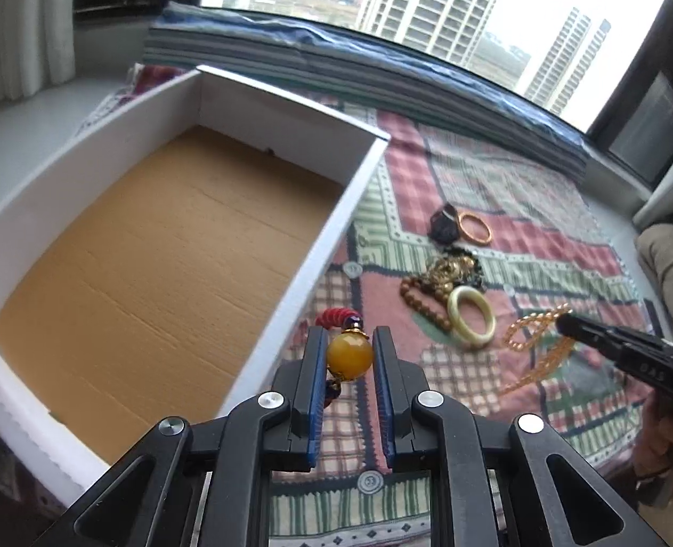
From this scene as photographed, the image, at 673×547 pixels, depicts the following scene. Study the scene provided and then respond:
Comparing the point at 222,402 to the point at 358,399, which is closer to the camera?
the point at 222,402

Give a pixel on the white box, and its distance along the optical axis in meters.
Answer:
[333, 240], 0.269 meters

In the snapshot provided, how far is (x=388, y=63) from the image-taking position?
57.5 centimetres

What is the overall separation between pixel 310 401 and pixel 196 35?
0.713m

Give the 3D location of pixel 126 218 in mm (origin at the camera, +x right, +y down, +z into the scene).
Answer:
(-251, -61, 330)

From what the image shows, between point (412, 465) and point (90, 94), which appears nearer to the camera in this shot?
point (412, 465)

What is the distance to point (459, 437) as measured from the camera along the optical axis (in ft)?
0.221

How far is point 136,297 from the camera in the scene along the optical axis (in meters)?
0.287

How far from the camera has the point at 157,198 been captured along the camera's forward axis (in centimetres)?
36.1

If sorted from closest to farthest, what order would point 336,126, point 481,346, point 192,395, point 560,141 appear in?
point 192,395
point 481,346
point 336,126
point 560,141

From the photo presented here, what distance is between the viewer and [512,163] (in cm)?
67.1

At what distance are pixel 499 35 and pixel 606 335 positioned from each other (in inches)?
32.08

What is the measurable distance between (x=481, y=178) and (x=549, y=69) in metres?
0.514

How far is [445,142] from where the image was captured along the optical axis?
638 millimetres

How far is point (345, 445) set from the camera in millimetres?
257

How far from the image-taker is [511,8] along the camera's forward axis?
543 millimetres

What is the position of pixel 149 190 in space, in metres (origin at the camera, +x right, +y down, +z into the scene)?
(-0.240, -0.102, 0.364)

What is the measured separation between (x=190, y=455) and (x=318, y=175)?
1.445ft
